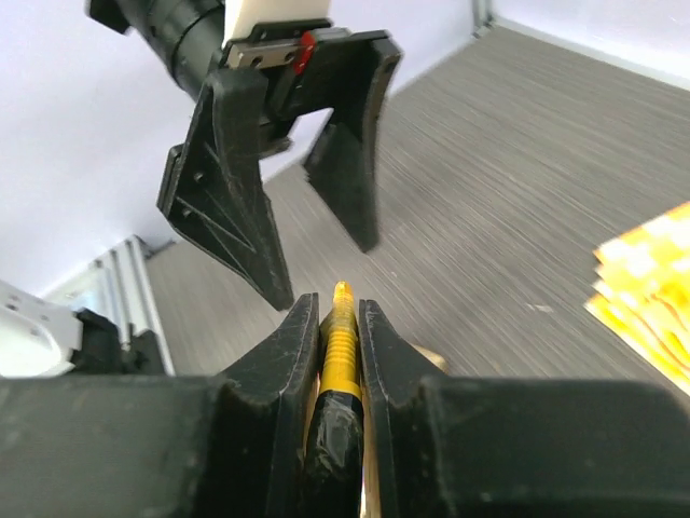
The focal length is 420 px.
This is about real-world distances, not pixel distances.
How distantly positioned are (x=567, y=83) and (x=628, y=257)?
300mm

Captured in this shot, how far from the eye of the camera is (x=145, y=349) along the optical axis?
0.55 metres

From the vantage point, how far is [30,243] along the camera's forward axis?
63.2cm

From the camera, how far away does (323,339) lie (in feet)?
0.39

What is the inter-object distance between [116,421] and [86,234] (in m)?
0.75

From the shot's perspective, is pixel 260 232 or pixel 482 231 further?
pixel 482 231

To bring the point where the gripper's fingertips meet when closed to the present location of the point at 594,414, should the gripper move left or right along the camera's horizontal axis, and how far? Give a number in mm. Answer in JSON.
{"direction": "right", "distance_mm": 22}

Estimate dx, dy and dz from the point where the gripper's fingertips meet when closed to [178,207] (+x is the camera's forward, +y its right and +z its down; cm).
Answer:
(6.5, -8.3, -4.4)

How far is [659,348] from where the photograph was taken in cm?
35.1

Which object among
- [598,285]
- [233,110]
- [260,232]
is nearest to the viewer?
[233,110]

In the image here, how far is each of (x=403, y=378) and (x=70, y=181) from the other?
2.232ft

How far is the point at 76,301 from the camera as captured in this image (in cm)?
66.5

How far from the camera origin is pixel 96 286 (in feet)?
2.19

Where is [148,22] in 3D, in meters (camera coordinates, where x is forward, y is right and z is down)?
(0.214, -0.102, -0.121)

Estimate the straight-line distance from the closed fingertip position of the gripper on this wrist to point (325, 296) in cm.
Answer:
36.3

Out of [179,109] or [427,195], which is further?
[179,109]

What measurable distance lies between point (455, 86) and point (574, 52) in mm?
171

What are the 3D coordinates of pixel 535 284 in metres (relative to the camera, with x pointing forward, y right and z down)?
(0.430, 0.193, 0.026)

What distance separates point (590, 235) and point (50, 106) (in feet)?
2.19

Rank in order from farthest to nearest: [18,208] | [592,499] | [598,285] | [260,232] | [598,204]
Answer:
[18,208] → [598,204] → [598,285] → [260,232] → [592,499]

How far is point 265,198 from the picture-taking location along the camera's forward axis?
196mm

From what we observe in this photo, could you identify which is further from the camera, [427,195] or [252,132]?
[427,195]

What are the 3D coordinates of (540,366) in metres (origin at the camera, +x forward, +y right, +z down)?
(0.383, 0.177, 0.098)

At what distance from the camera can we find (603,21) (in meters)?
0.57

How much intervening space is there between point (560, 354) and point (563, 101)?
358mm

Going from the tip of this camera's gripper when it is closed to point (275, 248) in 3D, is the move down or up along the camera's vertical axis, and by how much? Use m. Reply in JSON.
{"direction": "up", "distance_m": 0.023}

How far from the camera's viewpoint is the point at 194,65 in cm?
20.7
